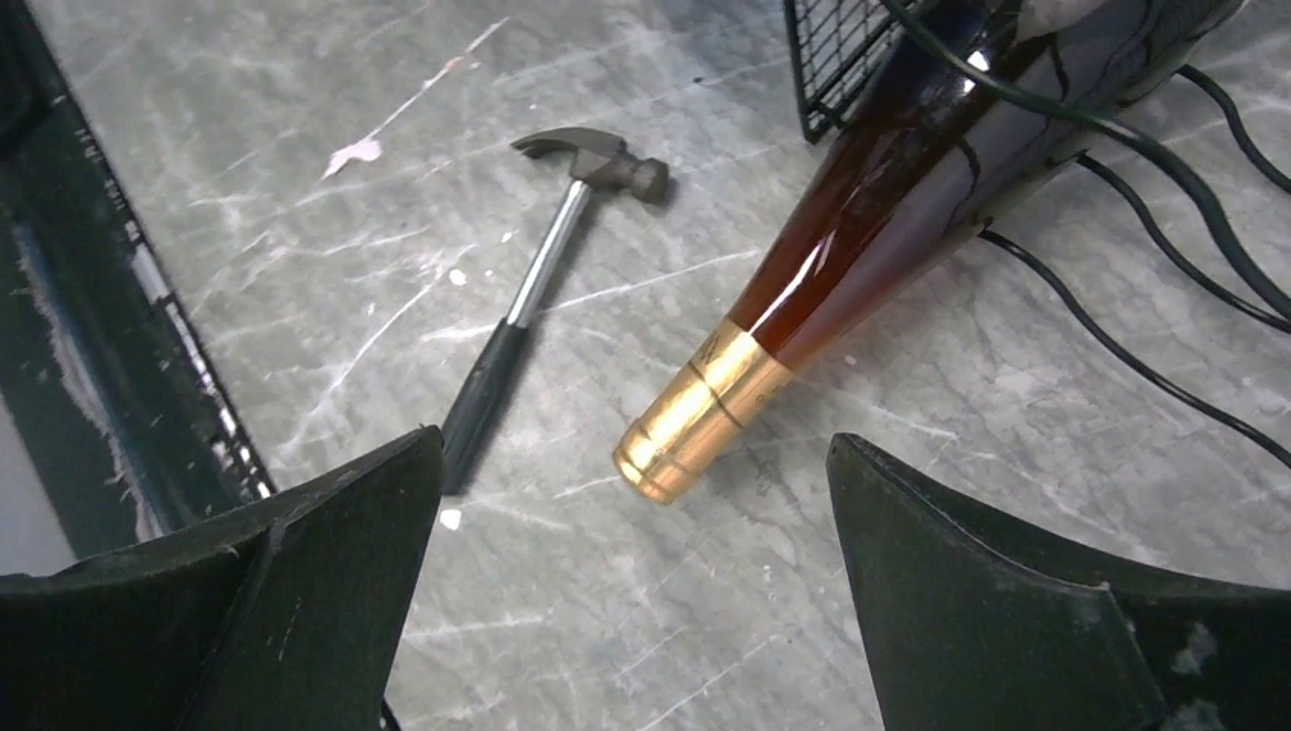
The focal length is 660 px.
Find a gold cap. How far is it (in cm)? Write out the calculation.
Location: (733, 376)
Opposite edges: (631, 484), (760, 346)
Span in pixels = sqrt((760 - 631)**2 + (484 - 346)**2) = 189 px
Actual span ~ 6.1 cm
Distance from the camera = focal length * actual span / span in pixels = 660 * 6.1 / 189 = 21.3 cm
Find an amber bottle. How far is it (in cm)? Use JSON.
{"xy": [943, 153], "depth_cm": 18.9}
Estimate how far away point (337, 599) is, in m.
0.101
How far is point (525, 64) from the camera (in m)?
0.292
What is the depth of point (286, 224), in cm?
32.0
